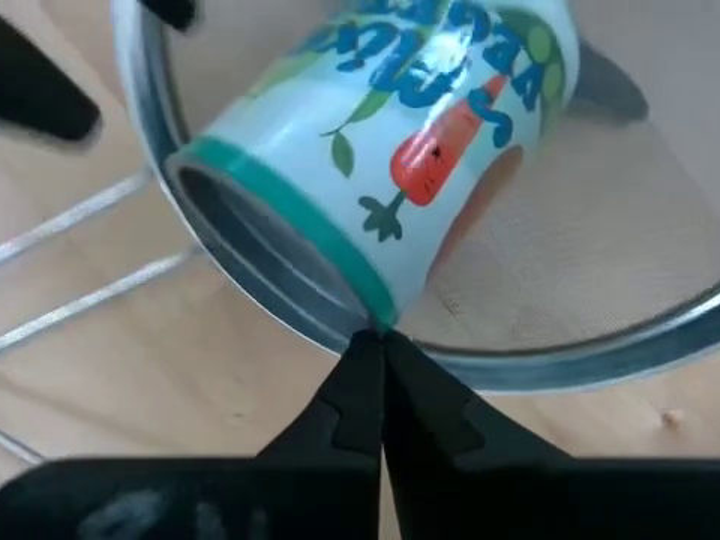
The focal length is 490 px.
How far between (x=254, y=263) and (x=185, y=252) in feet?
0.162

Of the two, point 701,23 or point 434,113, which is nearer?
point 434,113

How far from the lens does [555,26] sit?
10.6cm

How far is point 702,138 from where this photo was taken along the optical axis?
0.165m

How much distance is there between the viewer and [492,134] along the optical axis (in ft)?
0.323

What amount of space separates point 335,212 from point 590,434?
15.1 centimetres

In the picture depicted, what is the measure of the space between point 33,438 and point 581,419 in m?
0.207

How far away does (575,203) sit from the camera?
0.560 feet

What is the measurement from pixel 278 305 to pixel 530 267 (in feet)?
0.297

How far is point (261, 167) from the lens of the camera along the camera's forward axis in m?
0.084

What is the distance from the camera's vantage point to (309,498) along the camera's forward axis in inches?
1.33

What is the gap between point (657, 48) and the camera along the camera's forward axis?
0.163m

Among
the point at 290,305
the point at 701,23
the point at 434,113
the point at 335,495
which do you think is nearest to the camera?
the point at 335,495

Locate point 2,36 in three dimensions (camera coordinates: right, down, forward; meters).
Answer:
(-0.050, -0.033, 0.065)

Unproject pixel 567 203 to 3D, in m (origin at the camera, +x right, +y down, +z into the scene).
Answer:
(0.071, -0.023, 0.171)

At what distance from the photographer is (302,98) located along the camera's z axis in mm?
89

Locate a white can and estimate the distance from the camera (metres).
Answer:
(386,135), 0.089 metres

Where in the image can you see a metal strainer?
[701, 315]
